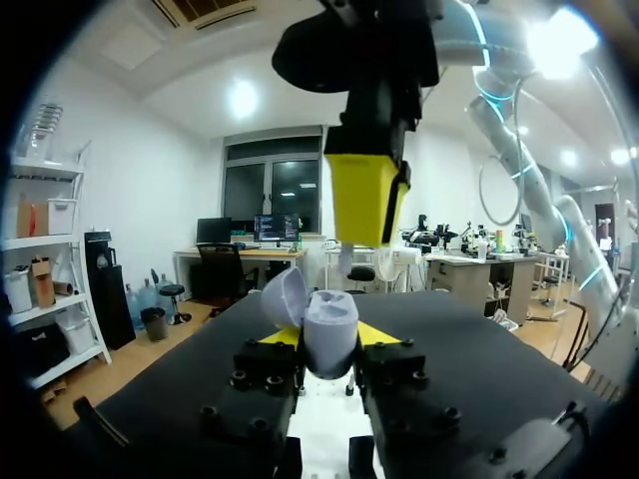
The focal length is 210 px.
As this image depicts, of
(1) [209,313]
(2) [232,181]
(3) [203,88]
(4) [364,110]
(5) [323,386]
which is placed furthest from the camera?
(2) [232,181]

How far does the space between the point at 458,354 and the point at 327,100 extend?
8.718ft

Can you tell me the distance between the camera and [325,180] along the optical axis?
2847 millimetres

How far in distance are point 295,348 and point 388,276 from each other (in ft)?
3.864

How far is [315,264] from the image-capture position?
275.6 cm

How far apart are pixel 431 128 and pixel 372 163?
3321 millimetres

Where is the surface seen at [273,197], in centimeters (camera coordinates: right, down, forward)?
(-82.9, -69.8, 300.2)

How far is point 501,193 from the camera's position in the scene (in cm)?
232.7

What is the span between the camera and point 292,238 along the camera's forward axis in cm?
248.9

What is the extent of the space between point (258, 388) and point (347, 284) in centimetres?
245.2

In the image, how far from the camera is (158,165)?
5.766ft

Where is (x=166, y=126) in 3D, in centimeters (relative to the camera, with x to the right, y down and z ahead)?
(-205.6, -149.1, 173.7)

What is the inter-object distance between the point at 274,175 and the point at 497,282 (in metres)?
3.109

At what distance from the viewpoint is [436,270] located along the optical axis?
158.4cm

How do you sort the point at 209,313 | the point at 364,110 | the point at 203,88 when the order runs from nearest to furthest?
the point at 364,110, the point at 203,88, the point at 209,313

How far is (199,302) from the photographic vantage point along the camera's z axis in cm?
236.1

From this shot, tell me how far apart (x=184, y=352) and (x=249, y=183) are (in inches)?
123.21

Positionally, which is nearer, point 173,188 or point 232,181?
point 173,188

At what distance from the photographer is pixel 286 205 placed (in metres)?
2.993

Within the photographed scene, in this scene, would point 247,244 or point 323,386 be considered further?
point 247,244

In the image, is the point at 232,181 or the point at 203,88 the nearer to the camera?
the point at 203,88

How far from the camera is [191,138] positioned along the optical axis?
89.98 inches

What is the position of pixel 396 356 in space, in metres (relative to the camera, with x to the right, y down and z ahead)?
(0.027, 0.045, 0.073)
